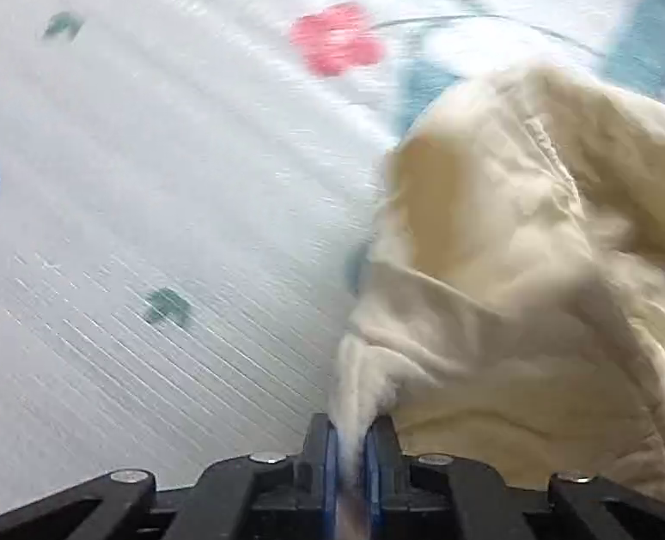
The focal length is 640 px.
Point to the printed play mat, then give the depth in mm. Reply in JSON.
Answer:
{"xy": [139, 124], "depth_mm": 346}

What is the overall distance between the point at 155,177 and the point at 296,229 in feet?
0.275

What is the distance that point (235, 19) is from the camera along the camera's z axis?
14.44 inches

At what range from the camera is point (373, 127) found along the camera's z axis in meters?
0.358

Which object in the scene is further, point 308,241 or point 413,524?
point 308,241

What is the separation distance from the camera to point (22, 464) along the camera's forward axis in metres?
0.292

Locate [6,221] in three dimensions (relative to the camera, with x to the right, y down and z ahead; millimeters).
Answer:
(-181, -28, 322)

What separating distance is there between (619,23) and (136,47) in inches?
12.97

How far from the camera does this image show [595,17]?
1.322 ft

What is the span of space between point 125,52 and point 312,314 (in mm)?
192

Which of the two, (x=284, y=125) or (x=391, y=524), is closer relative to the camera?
(x=391, y=524)

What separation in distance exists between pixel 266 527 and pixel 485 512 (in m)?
0.035

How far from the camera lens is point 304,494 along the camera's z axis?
10.1 cm

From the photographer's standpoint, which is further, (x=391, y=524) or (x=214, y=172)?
(x=214, y=172)

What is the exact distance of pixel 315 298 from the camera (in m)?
0.335

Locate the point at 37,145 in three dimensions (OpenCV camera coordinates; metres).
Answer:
(-0.169, -0.072, 0.335)

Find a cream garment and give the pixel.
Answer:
[586, 279]

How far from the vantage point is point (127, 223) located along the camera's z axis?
33.3 centimetres

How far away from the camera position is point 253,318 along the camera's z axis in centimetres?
33.0
